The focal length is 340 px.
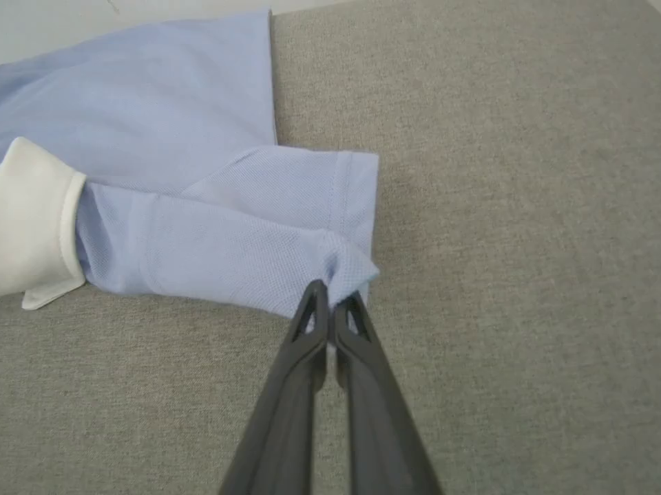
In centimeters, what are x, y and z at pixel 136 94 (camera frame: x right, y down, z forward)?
(-14.9, -11.8, 25.8)

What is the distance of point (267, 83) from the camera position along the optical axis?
25.5cm

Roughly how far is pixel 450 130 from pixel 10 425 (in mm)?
314

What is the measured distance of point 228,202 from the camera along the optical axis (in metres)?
0.178

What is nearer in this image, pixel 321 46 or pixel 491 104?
pixel 491 104

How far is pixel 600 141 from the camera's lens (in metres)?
0.206

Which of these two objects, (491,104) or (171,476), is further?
(491,104)

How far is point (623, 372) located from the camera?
0.504 feet

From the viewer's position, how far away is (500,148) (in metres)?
0.210

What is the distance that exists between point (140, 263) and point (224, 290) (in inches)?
1.93

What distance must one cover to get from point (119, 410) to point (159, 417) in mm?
24

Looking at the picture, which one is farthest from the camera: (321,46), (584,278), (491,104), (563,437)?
(321,46)

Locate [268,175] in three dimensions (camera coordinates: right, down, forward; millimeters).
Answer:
(-33, -38, 179)

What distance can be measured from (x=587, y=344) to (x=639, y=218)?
8.2 cm

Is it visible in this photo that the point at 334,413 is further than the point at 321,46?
No

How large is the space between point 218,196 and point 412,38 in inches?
8.36

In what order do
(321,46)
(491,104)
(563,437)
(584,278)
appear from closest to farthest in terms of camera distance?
(563,437)
(584,278)
(491,104)
(321,46)

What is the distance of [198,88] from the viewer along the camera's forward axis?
25.9 centimetres

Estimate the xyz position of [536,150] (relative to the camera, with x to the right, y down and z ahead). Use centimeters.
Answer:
(12.7, -6.0, 20.7)

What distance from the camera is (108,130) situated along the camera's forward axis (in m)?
0.246

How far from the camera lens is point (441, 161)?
21.0 cm

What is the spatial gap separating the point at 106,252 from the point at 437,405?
18.2 centimetres

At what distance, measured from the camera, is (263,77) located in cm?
25.9
